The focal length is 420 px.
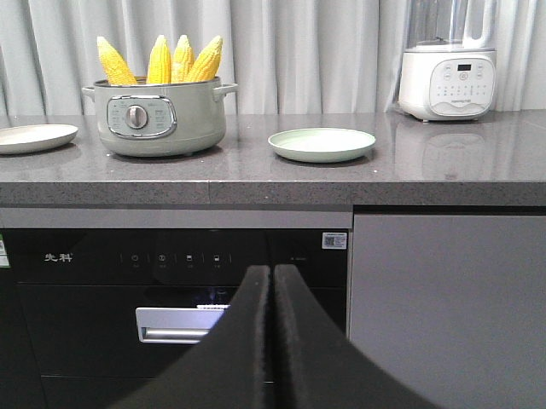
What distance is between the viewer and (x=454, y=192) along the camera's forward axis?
2.083 ft

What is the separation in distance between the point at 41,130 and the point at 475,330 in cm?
98.6

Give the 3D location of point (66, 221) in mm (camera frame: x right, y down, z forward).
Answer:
(-343, 51, 713)

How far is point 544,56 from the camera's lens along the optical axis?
1.147 metres

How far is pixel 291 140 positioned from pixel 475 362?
52.4cm

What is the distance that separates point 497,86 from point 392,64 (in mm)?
292

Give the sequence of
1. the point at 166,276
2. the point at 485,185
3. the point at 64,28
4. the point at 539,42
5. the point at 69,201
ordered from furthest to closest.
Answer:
the point at 64,28 → the point at 539,42 → the point at 166,276 → the point at 69,201 → the point at 485,185

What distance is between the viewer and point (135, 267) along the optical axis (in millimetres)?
736

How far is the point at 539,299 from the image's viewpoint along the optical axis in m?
0.698

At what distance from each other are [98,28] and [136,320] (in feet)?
2.814

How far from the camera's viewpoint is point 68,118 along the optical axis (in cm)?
124.0

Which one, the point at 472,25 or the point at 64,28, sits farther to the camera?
the point at 64,28

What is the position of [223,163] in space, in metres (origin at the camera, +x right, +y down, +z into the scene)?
(-0.085, -0.051, 0.753)

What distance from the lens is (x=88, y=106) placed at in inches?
51.43

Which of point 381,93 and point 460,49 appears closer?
point 460,49

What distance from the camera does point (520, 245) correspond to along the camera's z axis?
0.666 metres

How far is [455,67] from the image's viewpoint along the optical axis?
974 millimetres
